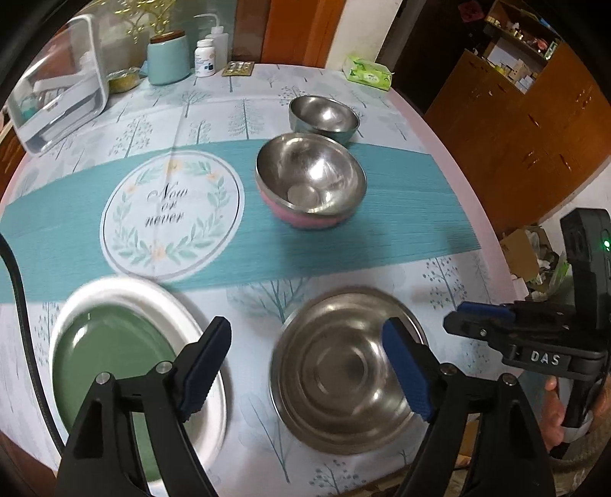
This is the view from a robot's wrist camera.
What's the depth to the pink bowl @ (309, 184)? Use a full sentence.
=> The distance between the lens and the pink bowl @ (309, 184) is 10 inches.
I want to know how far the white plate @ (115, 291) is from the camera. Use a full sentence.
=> In camera coordinates, the white plate @ (115, 291) has a depth of 7 inches.
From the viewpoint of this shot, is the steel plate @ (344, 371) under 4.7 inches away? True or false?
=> false
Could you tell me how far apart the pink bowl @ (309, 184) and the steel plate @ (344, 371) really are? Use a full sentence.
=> The Euclidean distance from the pink bowl @ (309, 184) to the steel plate @ (344, 371) measures 8 inches.
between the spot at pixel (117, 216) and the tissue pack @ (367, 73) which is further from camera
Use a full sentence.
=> For the spot at pixel (117, 216) versus the tissue pack @ (367, 73), the deeper object is the tissue pack @ (367, 73).
